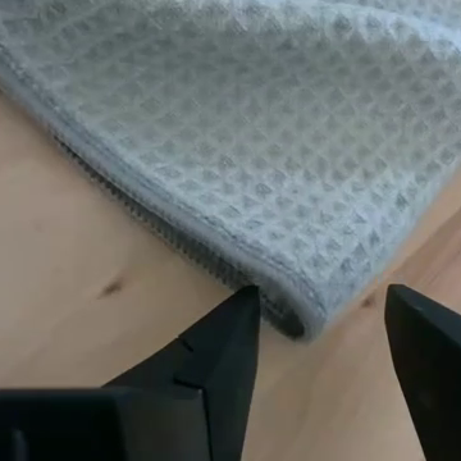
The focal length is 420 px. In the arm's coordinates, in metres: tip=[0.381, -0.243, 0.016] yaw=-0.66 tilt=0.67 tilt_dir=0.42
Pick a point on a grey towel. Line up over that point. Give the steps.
Grey towel: pixel (277, 121)
Going straight down, the gripper lands at: (316, 306)
Error right in the image ≈ -0.009 m
Error up in the image ≈ 0.057 m
Image right, in the arm's axes = (cos(yaw), sin(yaw)) = (cos(-0.66), sin(-0.66)) = (0.790, -0.613)
Image up, in the arm's axes = (-sin(yaw), cos(yaw)) = (0.613, 0.790)
Move = error right × image right + error up × image up = -0.009 × (0.790, -0.613) + 0.057 × (0.613, 0.790) = (0.028, 0.051) m
Goal = tip + move = (0.381, -0.243) + (0.028, 0.051) = (0.409, -0.192) m
Length of the move = √(0.028² + 0.051²) = 0.058 m
Lined up before moving (within 0.02 m)? 0.058 ≥ 0.02, so no
